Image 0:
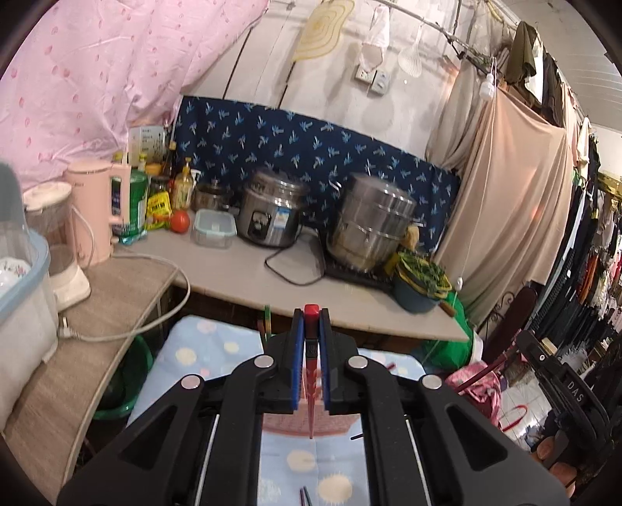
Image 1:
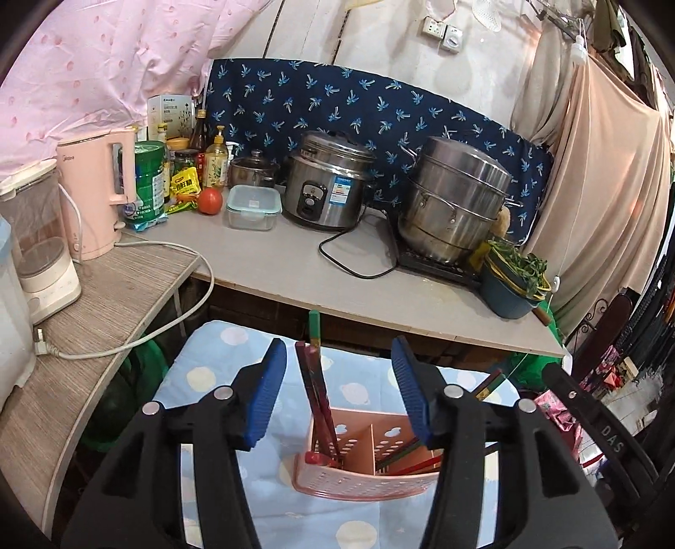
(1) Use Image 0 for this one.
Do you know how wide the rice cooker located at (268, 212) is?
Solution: It's about 0.215 metres across.
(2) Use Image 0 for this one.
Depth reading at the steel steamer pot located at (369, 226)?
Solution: Maybe 0.768 metres.
